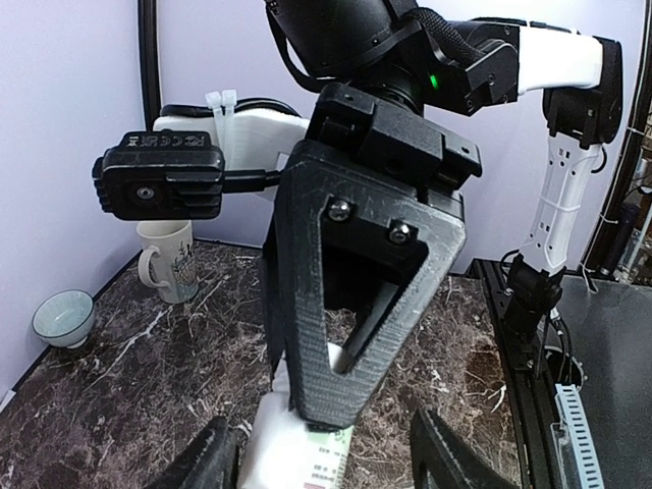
Operator: How much farther into the scene does the small bowl at (63, 316) lie than the surface at (398, 229) in cm? Reply in plain English.
Robot: Relative to the surface at (398, 229), the small bowl at (63, 316) is further back by 36.1 cm.
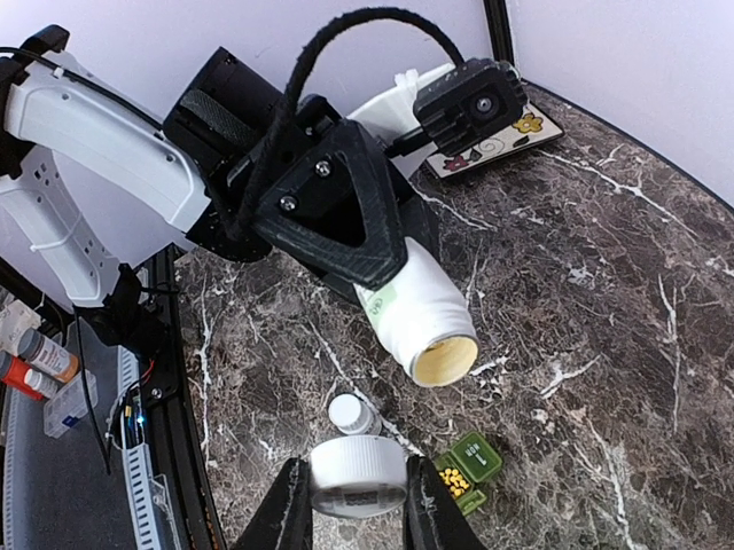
Operator: How much farther into the scene does the surface at (471, 67) lie than the white plastic pill bottle at (419, 315) in cm? Reply in plain English.
Robot: Relative to the white plastic pill bottle at (419, 315), the surface at (471, 67) is further back by 5.4 cm.
